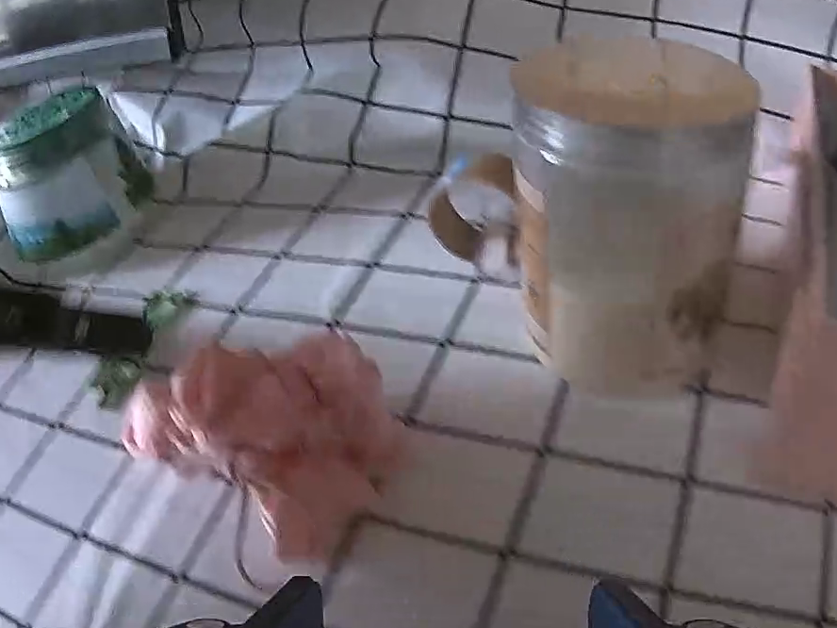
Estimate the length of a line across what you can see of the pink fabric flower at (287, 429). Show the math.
Real size ≈ 7.2 cm
Edge pixels: (188, 359), (378, 493)
Apparent size = √((378 − 188)² + (493 − 359)²) = 232 px
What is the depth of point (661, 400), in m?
0.232
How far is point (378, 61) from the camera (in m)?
0.324
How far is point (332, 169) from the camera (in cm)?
34.8
